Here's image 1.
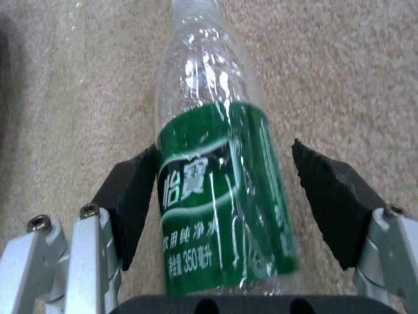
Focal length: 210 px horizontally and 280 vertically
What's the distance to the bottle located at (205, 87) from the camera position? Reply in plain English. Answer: Relative to the camera, the bottle located at (205, 87) sits at a depth of 101 millimetres.
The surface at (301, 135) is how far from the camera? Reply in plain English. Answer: In this image, the depth of the surface at (301, 135) is roughly 135 millimetres.
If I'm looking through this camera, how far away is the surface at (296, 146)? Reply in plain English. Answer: The distance from the camera to the surface at (296, 146) is 117 millimetres.
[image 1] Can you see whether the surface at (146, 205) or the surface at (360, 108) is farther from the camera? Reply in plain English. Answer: Of the surface at (146, 205) and the surface at (360, 108), the one with the larger depth is the surface at (360, 108).
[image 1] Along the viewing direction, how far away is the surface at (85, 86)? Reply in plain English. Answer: The distance between the lens and the surface at (85, 86) is 207 millimetres.
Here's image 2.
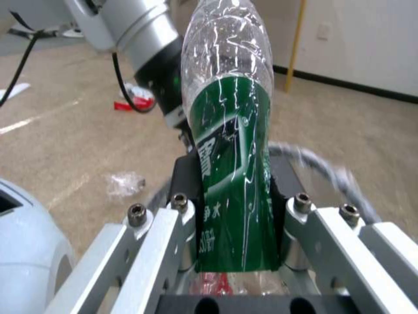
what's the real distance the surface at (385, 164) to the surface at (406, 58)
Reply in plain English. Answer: The segment joining the surface at (385, 164) and the surface at (406, 58) has a length of 1122 millimetres.
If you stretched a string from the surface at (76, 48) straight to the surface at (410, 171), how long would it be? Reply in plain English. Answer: distance from the surface at (76, 48) to the surface at (410, 171) is roughly 2823 millimetres
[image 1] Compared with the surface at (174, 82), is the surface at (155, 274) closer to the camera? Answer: no
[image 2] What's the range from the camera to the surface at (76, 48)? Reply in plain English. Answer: The range from the camera to the surface at (76, 48) is 2241 millimetres.
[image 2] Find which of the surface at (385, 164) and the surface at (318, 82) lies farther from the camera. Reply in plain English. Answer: Seen from the camera, of the surface at (385, 164) and the surface at (318, 82) the further one is the surface at (318, 82).
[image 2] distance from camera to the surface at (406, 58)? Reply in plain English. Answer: The distance between the camera and the surface at (406, 58) comes out to 1681 millimetres.
